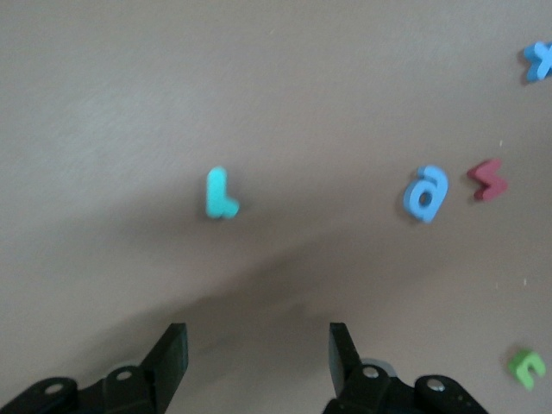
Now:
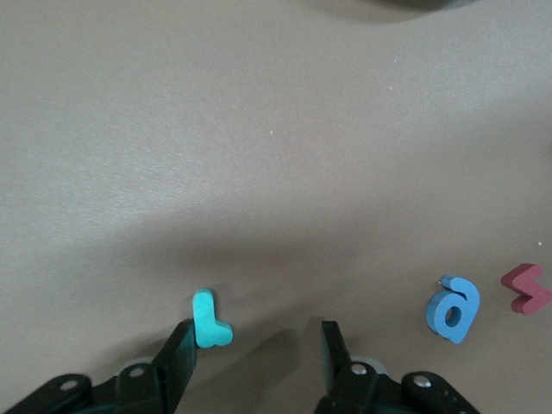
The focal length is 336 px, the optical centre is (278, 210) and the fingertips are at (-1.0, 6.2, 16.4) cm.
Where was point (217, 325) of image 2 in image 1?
[227, 198]
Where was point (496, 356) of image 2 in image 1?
[459, 235]
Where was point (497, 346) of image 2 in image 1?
[460, 227]
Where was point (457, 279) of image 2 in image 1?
[429, 168]
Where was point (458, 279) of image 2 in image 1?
[430, 167]
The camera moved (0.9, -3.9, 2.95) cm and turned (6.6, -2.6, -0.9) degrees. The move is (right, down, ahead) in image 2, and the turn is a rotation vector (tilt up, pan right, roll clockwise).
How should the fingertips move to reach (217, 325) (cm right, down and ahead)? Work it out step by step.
In image 1: (227, 198)
Lens distortion: small
Corrected for the turn = (227, 198) rotated by (-6.6, 2.6, 0.9) degrees = (242, 236)
Parallax in y = 236 - 325 = -89 px
Pixels from centre = 236 - 210 = 26 px
Depth = (focal length × move down - pixels from centre × move ahead) / parallax = (336 × (-3.9) - 26 × 2.95) / (-89) = (-1310.4 - 76.7) / (-89) = -1387.1 / (-89) = 15.6 cm
Right of the camera = (x - centre x) × depth / focal length = (217 - 278) × 15.6 / 336 = -2.8 cm
Down from the camera = (y - centre y) × depth / focal length = (325 - 210) × 15.6 / 336 = 5.3 cm
From the fingertips = (right, down, depth) - fingertips = (-2.8, 5.3, 15.6) - (-1.0, 6.2, 16.4) = (-1.8, -0.9, -0.8) cm
Is that point where the fingertips would close? yes
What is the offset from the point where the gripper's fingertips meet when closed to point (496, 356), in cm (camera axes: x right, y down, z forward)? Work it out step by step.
In image 1: (459, 235)
Lens distortion: small
Corrected for the turn = (459, 235) rotated by (-6.6, 2.6, 0.9) degrees = (482, 279)
Parallax in y = 279 - 356 = -77 px
Pixels from centre = 279 - 210 = 69 px
Depth = (focal length × move down - pixels from centre × move ahead) / parallax = (336 × (-3.9) - 69 × 2.95) / (-77) = (-1310.4 - 203.55) / (-77) = -1513.95 / (-77) = 19.7 cm
Right of the camera ≈ 13.0 cm
Down from the camera ≈ 8.6 cm
From the fingertips = (right, down, depth) - fingertips = (13.0, 8.6, 19.7) - (-1.0, 6.2, 16.4) = (14.0, 2.4, 3.3) cm
Is that point where the fingertips would close? no
